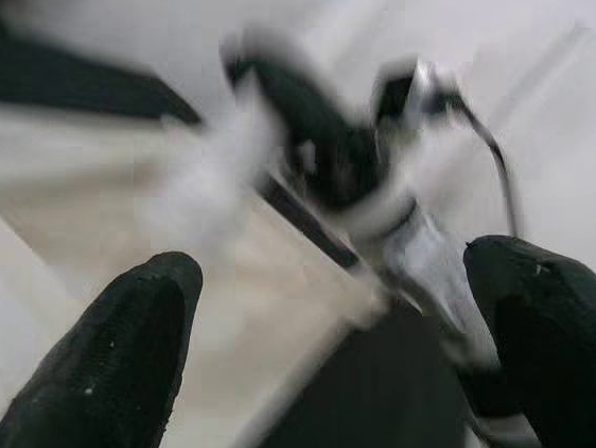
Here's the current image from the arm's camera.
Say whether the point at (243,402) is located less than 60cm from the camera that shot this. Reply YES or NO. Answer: YES
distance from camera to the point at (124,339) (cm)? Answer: 6.6cm
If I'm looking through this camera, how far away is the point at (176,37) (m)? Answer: 0.832m
